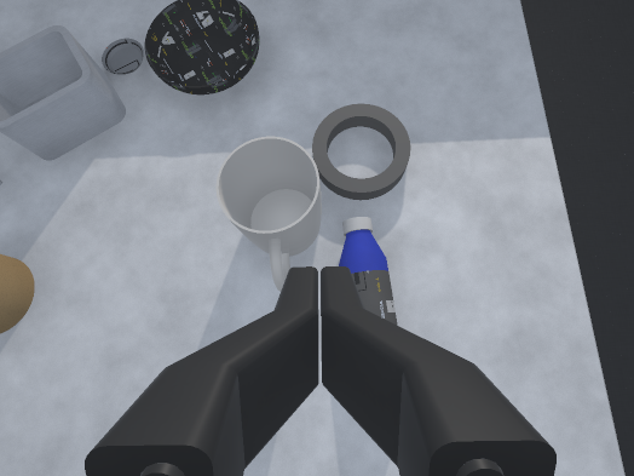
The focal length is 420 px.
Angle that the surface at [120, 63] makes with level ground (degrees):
0°
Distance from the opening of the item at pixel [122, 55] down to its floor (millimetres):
8 millimeters
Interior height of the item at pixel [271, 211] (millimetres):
113 millimeters
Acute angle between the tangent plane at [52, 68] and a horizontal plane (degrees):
90°
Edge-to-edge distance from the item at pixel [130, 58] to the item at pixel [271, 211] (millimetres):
234 millimeters
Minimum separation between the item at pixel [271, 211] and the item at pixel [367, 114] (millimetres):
20 millimeters
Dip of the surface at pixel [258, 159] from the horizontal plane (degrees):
89°
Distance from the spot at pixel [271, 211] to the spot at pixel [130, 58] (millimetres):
282 millimeters
